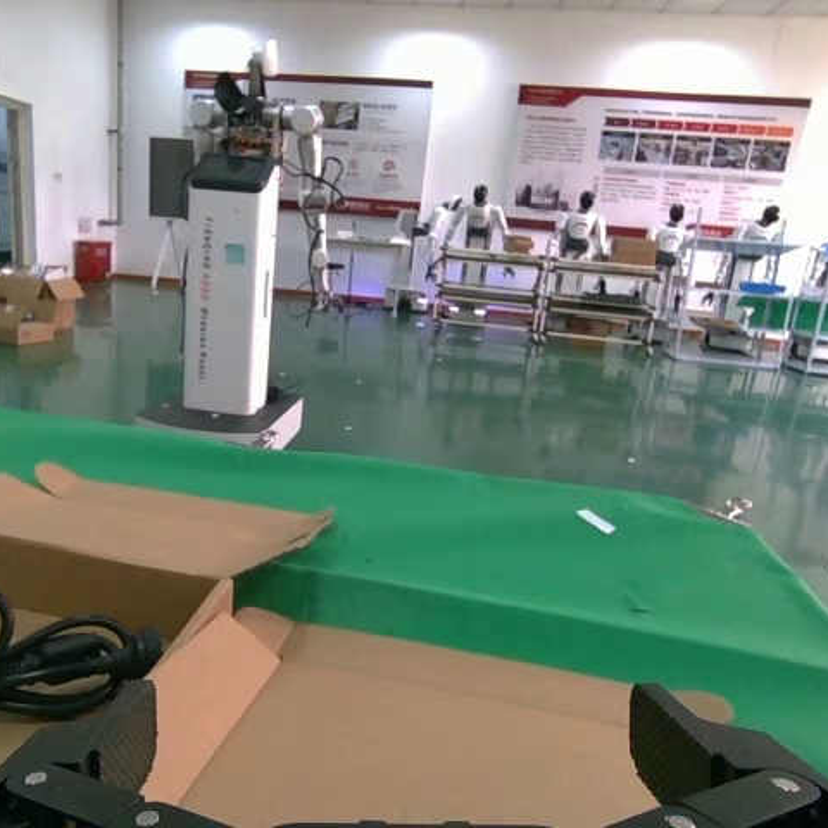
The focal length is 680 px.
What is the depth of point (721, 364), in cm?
551.6
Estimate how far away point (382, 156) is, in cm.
641.0
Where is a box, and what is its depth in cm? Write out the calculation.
Position in the image: (627, 250)
Endpoints: (612, 248), (655, 253)
Apparent size = √((655 - 612)² + (253 - 248)²) = 43 px
Real size ≈ 35.8 cm
Depth = focal length · real size / apparent size = 680 · 35.8 / 43 = 566.1 cm
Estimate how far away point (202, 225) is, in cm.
245.2
